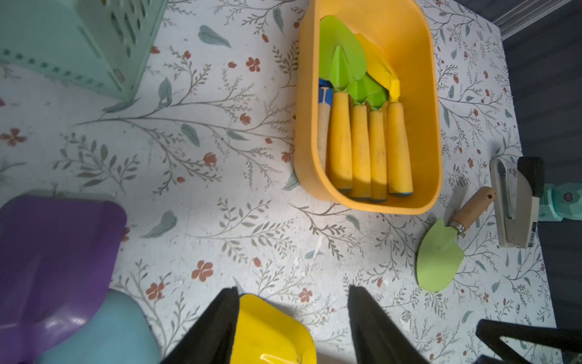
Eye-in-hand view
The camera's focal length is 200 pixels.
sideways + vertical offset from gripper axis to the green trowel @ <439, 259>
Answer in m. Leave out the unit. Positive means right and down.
0.209, 0.131
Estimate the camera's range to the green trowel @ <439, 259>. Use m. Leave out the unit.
0.284
